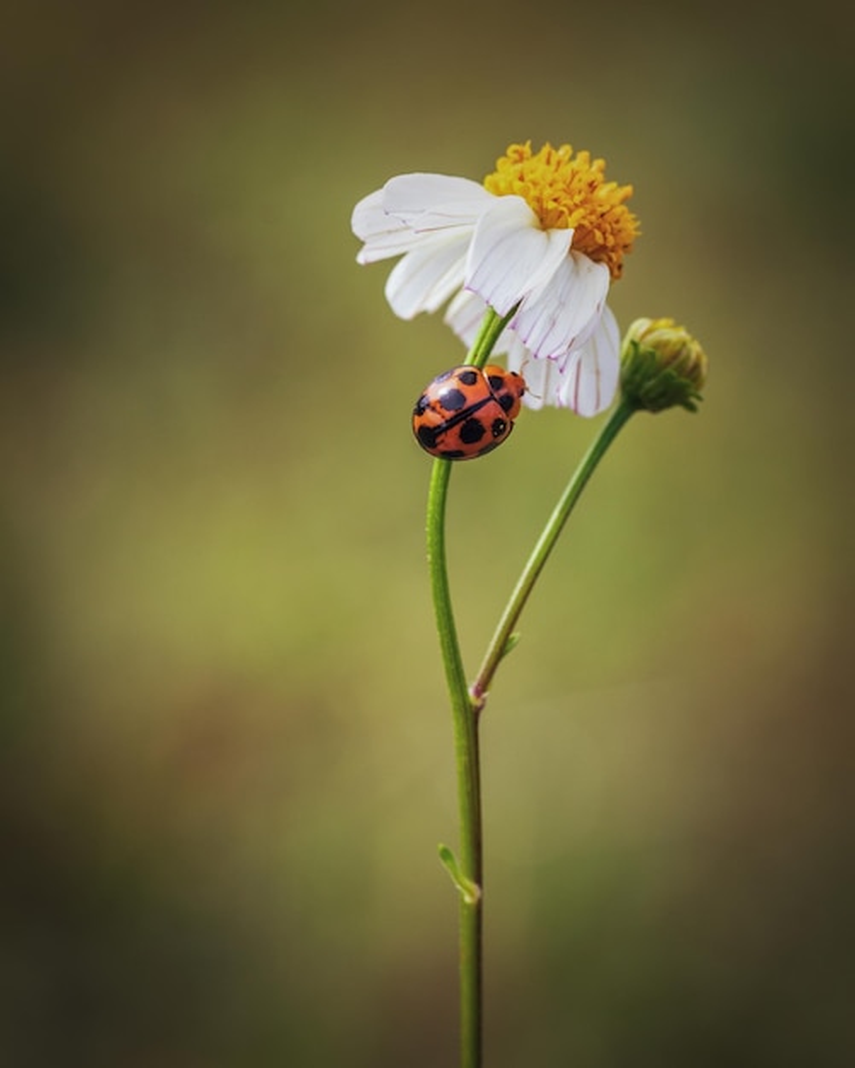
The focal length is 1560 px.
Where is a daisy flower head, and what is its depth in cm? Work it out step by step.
Location: (512, 263)
Edge pixels: (389, 181), (618, 342)
Span in pixels = √((618 − 389)² + (342 − 181)²) = 280 px
Actual span ≈ 1.5 cm
Depth = focal length × actual span ÷ span in pixels = 1560 × 1.5 ÷ 280 = 8.4 cm
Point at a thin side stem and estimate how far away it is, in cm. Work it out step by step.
Location: (545, 553)
Edge pixels: (473, 700), (620, 403)
Span in pixels = √((620 − 473)² + (700 − 403)²) = 331 px
Actual span ≈ 1.7 cm
Depth = focal length × actual span ÷ span in pixels = 1560 × 1.7 ÷ 331 = 8.0 cm
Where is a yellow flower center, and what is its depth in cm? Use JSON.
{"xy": [570, 198], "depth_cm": 8.1}
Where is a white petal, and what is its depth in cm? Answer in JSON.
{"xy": [512, 253], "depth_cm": 7.8}
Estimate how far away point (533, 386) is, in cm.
8.9
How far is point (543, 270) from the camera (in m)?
0.08
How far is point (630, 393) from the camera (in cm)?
8.9
